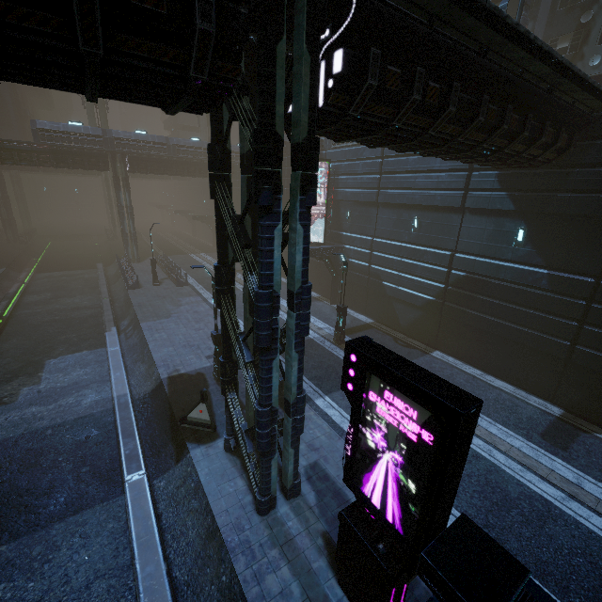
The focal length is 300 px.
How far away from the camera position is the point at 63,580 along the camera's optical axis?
7.84 metres

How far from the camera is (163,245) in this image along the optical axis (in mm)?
48500

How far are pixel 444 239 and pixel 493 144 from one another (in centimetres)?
791

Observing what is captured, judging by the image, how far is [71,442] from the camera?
12.0 meters

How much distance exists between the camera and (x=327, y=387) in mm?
14406

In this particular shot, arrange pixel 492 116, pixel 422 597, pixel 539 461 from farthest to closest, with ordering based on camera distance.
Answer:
1. pixel 539 461
2. pixel 492 116
3. pixel 422 597

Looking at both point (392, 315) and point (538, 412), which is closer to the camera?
point (538, 412)

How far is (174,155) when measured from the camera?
112 feet

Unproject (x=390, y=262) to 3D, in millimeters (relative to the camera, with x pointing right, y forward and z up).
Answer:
(6020, 20172, 2553)

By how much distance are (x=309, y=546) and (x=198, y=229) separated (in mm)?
56975

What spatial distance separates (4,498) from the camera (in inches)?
387

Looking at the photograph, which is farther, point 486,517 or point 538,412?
point 538,412

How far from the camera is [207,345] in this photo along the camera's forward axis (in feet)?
58.2

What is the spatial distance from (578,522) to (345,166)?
21754mm

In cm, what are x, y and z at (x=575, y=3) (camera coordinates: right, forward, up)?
(1931, 2120, 2097)

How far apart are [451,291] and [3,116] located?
6286 cm

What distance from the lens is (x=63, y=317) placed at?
23266 millimetres

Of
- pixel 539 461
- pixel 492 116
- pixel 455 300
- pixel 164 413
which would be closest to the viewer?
pixel 492 116

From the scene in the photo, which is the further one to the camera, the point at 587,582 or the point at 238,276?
the point at 238,276

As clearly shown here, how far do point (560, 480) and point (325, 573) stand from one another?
8504 millimetres

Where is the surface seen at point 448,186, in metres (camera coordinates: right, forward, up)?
(7.92, 16.19, 6.15)

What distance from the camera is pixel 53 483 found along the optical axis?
34.1ft

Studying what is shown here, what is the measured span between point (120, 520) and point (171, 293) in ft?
64.2
